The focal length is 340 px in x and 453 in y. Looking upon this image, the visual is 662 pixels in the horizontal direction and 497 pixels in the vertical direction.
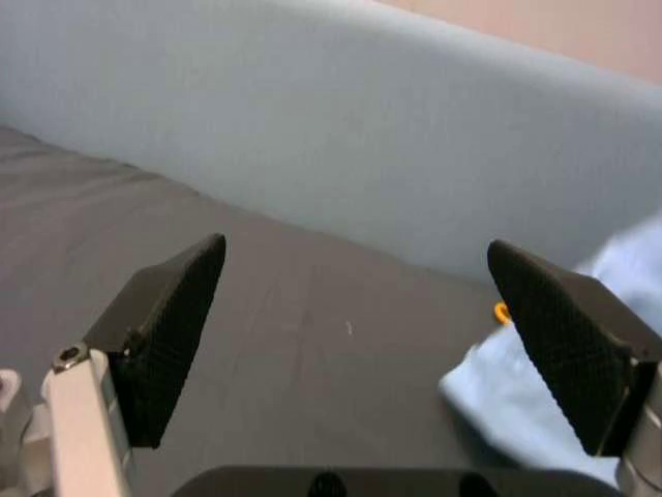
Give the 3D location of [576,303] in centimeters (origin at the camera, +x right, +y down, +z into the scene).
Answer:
(6.5, 1.1, 8.8)

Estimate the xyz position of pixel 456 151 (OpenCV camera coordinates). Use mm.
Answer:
(260, -149, 684)

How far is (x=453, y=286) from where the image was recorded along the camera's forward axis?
27.80 inches

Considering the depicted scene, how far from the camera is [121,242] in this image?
497 mm

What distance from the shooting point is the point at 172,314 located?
0.089 meters

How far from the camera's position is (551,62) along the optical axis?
63.8cm

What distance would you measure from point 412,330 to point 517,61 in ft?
1.443

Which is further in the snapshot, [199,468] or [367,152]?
[367,152]

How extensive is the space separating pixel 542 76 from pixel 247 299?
0.620 meters

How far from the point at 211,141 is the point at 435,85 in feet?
1.560

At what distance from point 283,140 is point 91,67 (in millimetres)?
430

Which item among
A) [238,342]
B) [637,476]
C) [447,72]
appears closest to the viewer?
[637,476]

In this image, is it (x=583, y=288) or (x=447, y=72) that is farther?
(x=447, y=72)

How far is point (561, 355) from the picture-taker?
93 mm

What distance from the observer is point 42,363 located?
321 mm

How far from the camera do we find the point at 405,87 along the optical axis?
26.08 inches

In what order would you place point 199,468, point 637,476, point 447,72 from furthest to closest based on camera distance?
1. point 447,72
2. point 199,468
3. point 637,476

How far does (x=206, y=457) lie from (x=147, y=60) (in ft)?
2.128

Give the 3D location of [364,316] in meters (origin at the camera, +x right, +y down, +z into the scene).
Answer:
(0.057, 0.080, 0.535)

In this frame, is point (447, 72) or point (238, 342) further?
point (447, 72)

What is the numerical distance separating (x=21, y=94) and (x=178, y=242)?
0.553 meters

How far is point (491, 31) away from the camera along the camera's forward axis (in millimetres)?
712

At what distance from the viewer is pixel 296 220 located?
760 mm
